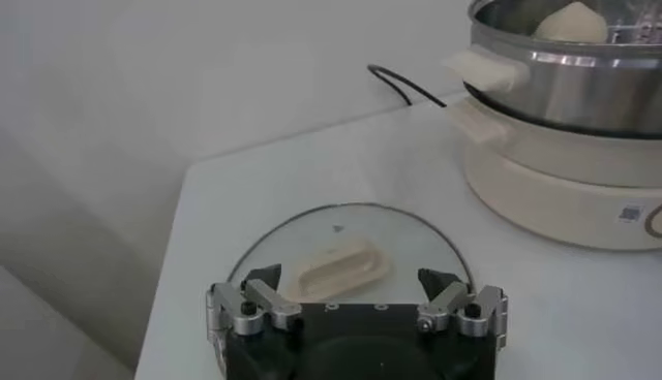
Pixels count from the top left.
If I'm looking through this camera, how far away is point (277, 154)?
629 mm.
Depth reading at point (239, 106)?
616 mm.
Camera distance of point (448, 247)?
390 mm.
